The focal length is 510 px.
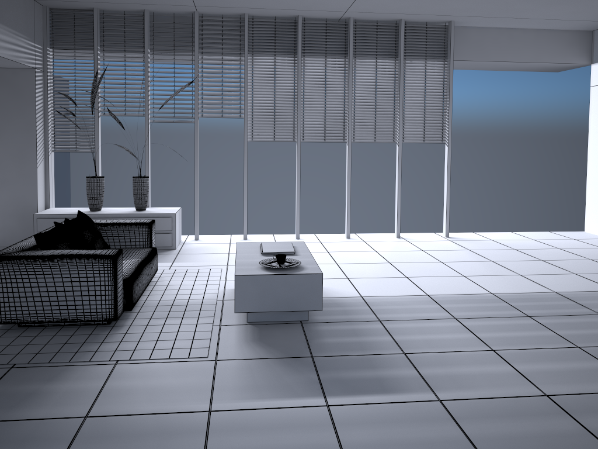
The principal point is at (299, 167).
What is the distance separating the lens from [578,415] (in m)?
2.60

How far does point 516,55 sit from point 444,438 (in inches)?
258

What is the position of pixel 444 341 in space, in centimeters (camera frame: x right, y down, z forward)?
(100, 120, 355)

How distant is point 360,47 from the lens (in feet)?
23.6

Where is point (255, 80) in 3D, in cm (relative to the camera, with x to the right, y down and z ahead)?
(-60, -120, 710)

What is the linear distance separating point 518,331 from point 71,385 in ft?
9.81

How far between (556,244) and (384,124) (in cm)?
282

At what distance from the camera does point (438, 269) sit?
5.53m

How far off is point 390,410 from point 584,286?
3245 mm

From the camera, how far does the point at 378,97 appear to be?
7.29 m

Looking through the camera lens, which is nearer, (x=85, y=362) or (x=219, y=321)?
(x=85, y=362)

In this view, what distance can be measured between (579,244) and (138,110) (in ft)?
20.4

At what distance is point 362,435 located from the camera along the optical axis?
2402 millimetres

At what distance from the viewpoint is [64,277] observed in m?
3.61

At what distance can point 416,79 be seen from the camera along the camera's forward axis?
7.32 m

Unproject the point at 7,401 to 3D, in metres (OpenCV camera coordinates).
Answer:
(-1.52, 1.22, 2.68)

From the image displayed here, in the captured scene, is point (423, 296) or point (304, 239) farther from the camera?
point (304, 239)

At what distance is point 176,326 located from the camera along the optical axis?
12.3 ft

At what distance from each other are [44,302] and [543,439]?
3.18 meters

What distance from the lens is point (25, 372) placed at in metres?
3.02

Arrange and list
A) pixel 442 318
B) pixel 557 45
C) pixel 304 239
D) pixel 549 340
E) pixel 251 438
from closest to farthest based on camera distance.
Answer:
1. pixel 251 438
2. pixel 549 340
3. pixel 442 318
4. pixel 304 239
5. pixel 557 45

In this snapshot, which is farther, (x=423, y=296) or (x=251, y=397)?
(x=423, y=296)

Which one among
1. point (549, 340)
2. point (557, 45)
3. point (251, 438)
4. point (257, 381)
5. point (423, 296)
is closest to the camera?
point (251, 438)
